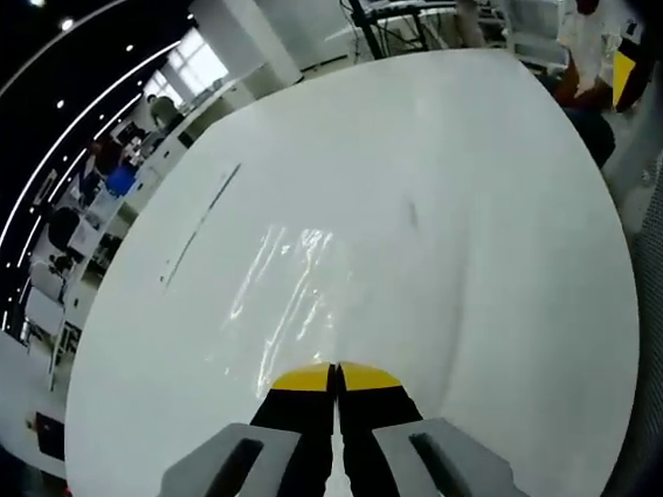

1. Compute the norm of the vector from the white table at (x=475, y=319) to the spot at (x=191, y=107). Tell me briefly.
Looks like 559 cm.
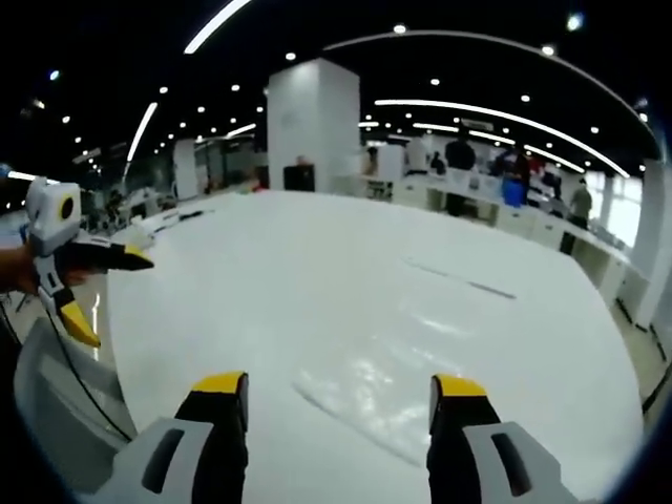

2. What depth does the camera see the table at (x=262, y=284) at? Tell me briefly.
Estimated at 43 cm.
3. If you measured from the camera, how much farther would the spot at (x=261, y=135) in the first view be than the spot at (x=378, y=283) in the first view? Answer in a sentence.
It's 32 cm deeper.
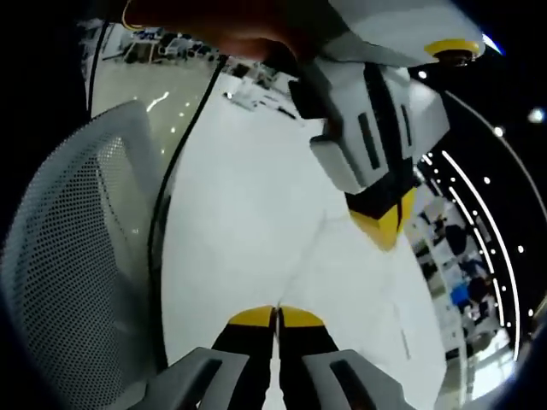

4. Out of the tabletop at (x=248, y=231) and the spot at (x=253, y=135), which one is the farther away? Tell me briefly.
the spot at (x=253, y=135)
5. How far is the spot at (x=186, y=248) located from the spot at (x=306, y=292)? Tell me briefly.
Looks like 21 cm.
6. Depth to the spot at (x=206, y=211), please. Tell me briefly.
Maybe 28 cm.
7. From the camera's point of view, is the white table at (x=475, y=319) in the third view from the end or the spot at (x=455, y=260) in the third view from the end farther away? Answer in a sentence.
The spot at (x=455, y=260) in the third view from the end is the more distant one.
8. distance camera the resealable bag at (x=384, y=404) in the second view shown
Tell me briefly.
Looks like 21 cm.
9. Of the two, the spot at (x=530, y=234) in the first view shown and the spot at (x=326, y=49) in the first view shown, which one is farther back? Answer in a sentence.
That's the spot at (x=326, y=49) in the first view shown.
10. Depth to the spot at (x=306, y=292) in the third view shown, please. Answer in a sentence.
That's 29 cm.
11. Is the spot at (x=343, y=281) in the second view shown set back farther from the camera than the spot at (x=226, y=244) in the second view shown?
No.
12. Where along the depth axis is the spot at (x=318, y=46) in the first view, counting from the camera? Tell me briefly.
366 cm from the camera.
